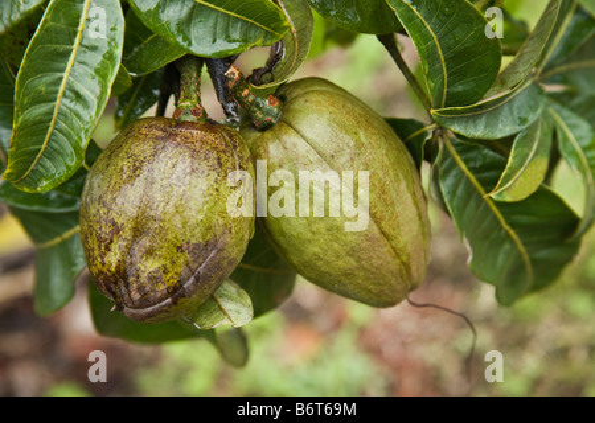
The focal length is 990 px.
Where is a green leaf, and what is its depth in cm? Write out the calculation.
Pixel: (505, 226)
Endpoints: (446, 144), (552, 282)
Size in pixels = sqrt((552 - 446)^2 + (282 - 144)^2) = 174 px
Actual size ≈ 9.5 cm
Depth = focal length * actual size / size in pixels = 990 * 9.5 / 174 = 54.1 cm
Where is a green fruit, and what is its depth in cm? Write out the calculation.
Pixel: (340, 152)
Endpoints: (290, 83), (396, 303)
Size in pixels = sqrt((396 - 290)^2 + (303 - 83)^2) = 244 px
Actual size ≈ 11.8 cm
Depth = focal length * actual size / size in pixels = 990 * 11.8 / 244 = 47.9 cm
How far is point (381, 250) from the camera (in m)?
0.49
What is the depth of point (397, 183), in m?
0.49
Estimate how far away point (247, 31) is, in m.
0.44
